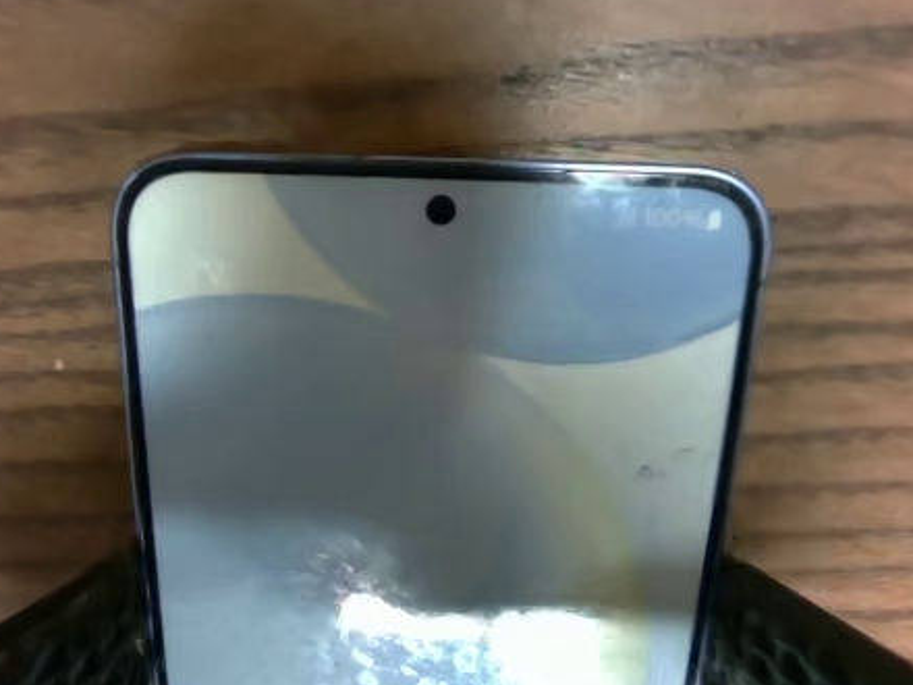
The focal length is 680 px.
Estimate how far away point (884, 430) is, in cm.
9.2
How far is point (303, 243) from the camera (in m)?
0.08
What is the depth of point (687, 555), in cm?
8.9
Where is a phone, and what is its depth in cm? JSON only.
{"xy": [440, 335], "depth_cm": 8.0}
